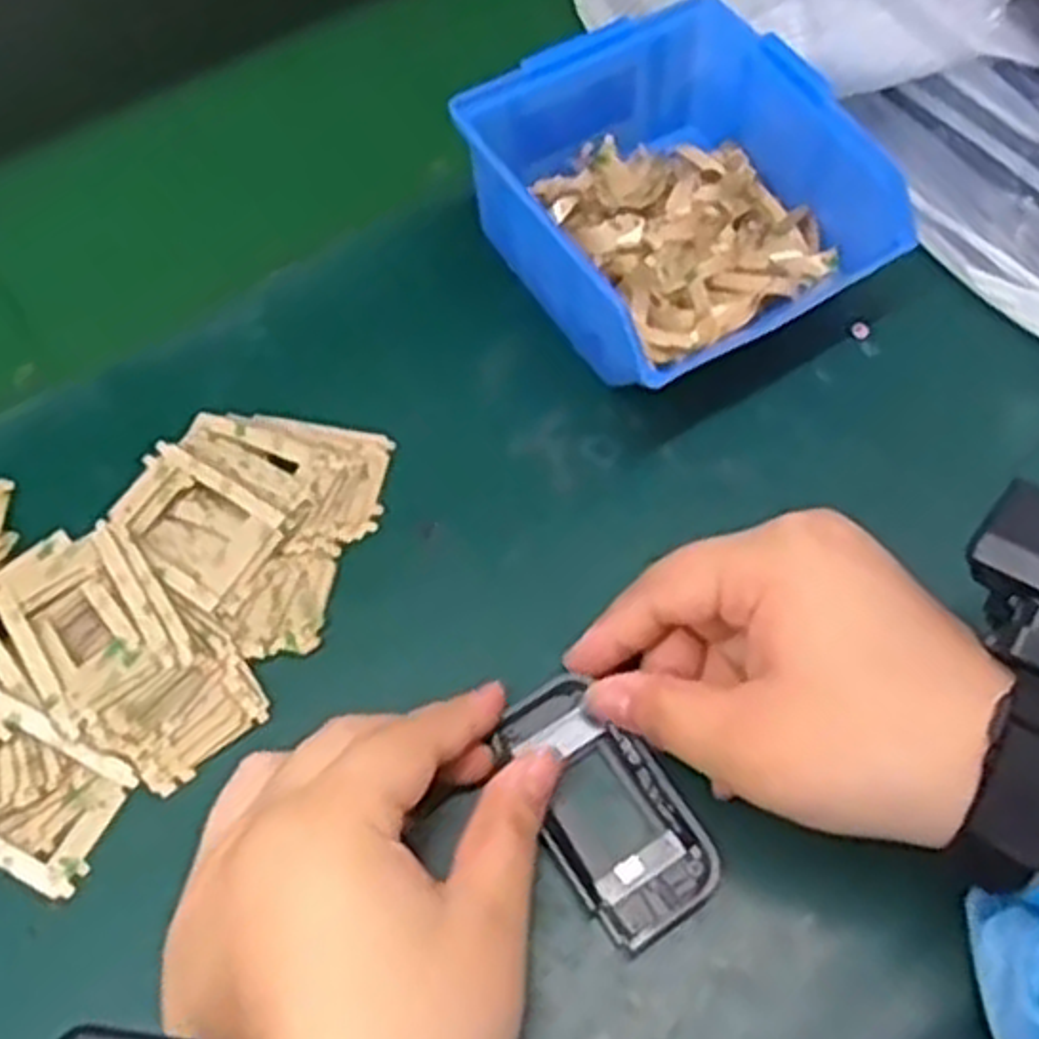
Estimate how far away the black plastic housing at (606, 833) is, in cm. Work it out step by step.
Endpoints: (524, 697), (682, 922)
True size ≈ 8.1 cm
Apparent size = √((682 − 524)² + (922 − 697)²) = 275 px
Focal length ≈ 1220 px
Distance from the camera = focal length × true size ÷ apparent size = 1220 × 8.1 ÷ 275 = 35.9 cm
